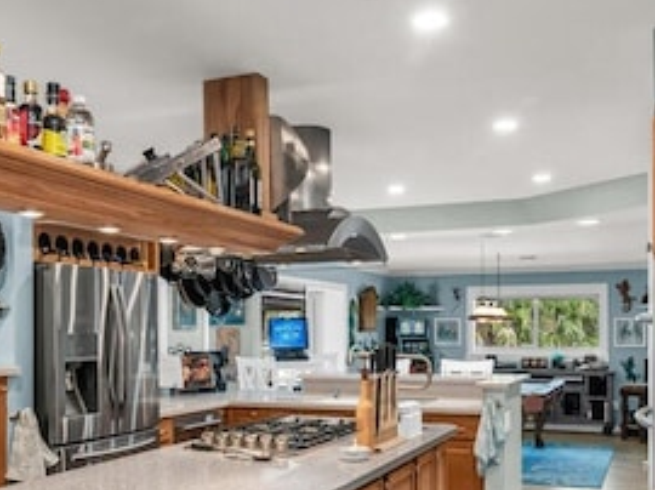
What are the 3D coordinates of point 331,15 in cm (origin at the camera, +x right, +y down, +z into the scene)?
(1, -83, 302)

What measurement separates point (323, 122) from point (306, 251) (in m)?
0.86

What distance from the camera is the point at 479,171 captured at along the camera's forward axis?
18.8 ft

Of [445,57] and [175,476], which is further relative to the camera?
[445,57]

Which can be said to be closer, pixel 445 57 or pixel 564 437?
pixel 445 57

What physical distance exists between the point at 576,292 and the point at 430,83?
356 inches

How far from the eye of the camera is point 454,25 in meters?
3.14

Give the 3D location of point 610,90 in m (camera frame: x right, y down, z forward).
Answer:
(1.36, -0.72, 3.95)

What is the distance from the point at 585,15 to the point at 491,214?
3927mm

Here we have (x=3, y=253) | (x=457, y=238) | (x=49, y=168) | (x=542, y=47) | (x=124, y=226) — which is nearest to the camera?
(x=49, y=168)

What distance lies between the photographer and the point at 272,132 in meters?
3.86

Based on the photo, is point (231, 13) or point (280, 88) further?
point (280, 88)

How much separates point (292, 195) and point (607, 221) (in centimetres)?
391

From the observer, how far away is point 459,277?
41.6 feet

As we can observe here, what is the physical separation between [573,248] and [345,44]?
6887 millimetres

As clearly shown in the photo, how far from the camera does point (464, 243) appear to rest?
876 cm

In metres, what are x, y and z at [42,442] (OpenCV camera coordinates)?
(-1.53, 1.07, 4.01)

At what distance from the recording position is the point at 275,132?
389 centimetres

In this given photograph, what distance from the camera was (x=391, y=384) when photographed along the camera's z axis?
10.6ft

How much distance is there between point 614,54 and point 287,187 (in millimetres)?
1617

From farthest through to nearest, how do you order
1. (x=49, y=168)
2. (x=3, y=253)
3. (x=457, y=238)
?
(x=457, y=238) → (x=3, y=253) → (x=49, y=168)

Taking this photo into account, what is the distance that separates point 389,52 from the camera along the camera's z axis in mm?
3396

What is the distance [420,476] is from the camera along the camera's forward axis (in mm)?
3371
